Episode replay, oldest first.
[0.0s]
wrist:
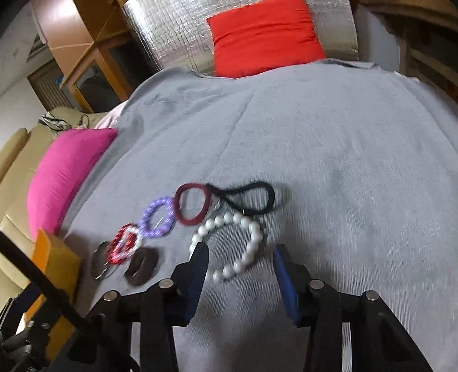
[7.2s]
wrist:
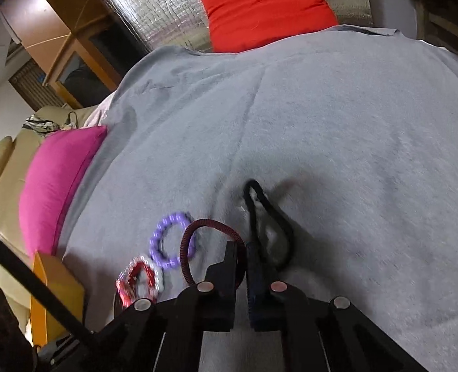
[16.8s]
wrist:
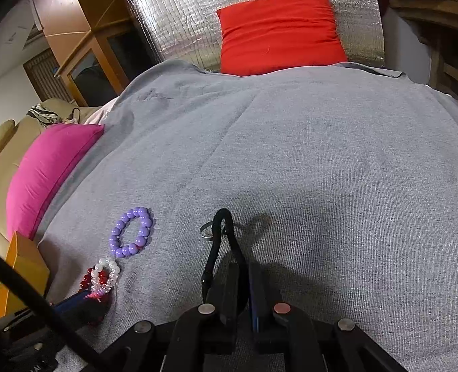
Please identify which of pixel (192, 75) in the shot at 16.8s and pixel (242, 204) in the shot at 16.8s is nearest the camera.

Pixel (242, 204) in the shot at 16.8s.

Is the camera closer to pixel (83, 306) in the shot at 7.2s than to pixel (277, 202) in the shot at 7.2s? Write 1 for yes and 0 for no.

0

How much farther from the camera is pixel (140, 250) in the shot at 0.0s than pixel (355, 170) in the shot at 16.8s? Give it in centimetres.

4.0 centimeters.

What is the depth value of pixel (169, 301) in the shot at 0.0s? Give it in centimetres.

7.0 centimeters.

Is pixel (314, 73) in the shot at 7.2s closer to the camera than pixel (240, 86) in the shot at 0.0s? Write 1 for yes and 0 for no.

1

